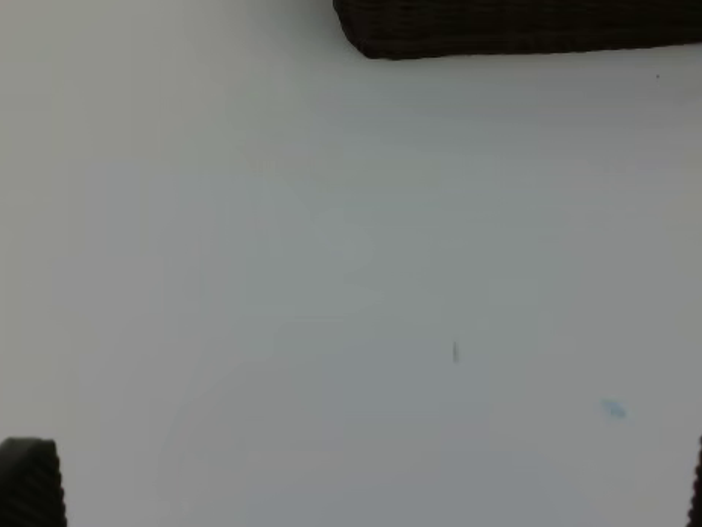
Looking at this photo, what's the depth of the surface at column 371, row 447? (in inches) around 16.7 in
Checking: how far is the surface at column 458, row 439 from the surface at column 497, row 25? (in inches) around 10.2 in
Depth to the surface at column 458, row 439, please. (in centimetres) around 42.8 cm
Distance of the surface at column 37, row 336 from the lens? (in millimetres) around 456 mm
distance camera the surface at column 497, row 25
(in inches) around 21.7 in
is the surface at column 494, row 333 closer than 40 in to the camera yes
